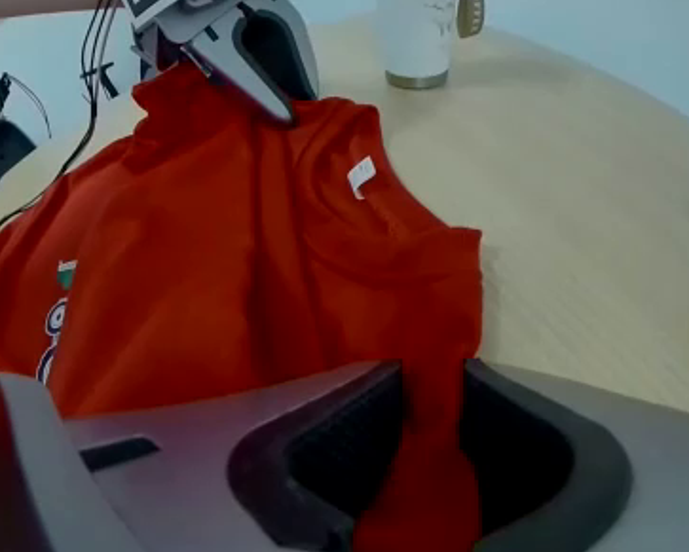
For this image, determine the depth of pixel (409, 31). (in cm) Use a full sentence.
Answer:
In this image, the depth of pixel (409, 31) is roughly 18.9 centimetres.
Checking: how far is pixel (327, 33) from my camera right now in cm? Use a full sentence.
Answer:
The distance from the camera to pixel (327, 33) is 42.4 centimetres.
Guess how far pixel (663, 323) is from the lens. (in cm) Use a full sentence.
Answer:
Pixel (663, 323) lies at roughly 8.9 centimetres from the camera.
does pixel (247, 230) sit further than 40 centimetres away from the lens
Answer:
no
